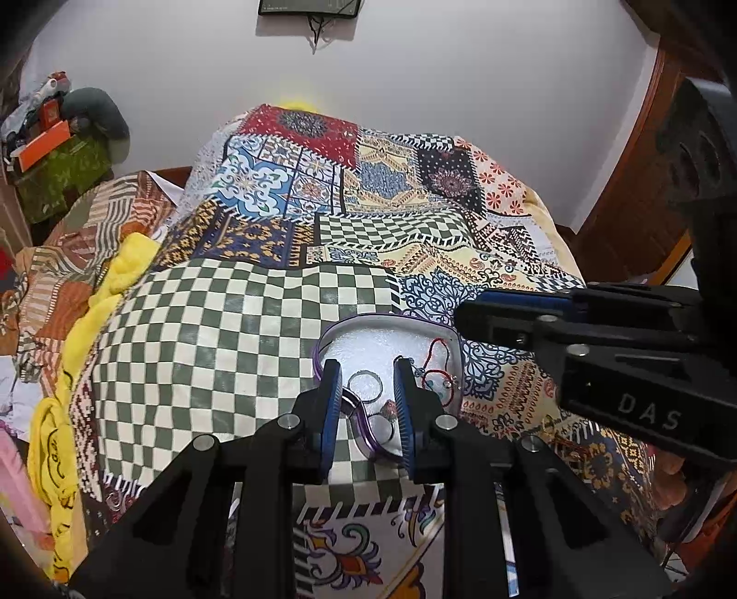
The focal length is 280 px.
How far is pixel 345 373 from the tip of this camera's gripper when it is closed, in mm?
46

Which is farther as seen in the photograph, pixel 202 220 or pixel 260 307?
pixel 202 220

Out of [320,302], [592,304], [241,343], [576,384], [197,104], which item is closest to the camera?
[576,384]

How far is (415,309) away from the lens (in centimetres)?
23.6

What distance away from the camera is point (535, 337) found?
0.092 m

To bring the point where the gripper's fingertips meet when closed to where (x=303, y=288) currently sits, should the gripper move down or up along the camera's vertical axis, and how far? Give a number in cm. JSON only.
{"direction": "up", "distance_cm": 4.1}

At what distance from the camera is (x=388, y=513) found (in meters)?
0.132

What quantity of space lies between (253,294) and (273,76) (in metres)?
1.220

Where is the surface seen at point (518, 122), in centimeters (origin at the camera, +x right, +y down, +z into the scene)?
(81.8, -95.7, 117.5)

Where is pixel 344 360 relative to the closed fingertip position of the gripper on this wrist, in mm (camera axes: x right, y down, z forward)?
(-15, 6, 48)

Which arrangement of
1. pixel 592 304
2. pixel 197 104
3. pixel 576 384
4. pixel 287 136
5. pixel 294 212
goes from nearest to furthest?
1. pixel 576 384
2. pixel 592 304
3. pixel 294 212
4. pixel 287 136
5. pixel 197 104

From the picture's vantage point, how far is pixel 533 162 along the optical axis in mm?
1382

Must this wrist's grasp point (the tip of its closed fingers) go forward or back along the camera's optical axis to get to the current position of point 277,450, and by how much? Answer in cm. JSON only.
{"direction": "back", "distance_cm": 6.5}

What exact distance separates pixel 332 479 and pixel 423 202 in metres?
0.424

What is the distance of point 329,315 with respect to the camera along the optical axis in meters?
0.213

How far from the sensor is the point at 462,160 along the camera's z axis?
0.603m

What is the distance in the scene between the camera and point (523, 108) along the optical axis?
43.55 inches

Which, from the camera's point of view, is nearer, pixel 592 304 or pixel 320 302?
pixel 592 304

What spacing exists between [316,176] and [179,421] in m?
0.408

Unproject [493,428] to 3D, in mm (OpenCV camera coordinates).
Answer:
(84, 89, 163)

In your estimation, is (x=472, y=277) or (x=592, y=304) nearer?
(x=592, y=304)

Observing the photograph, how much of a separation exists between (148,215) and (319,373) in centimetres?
75.2

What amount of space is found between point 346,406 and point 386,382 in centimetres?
3.0

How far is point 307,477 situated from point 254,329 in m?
0.142

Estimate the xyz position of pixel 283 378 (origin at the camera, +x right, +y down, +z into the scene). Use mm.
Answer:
(-58, 55, 181)

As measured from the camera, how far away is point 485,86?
1024mm

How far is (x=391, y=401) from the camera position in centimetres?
16.5
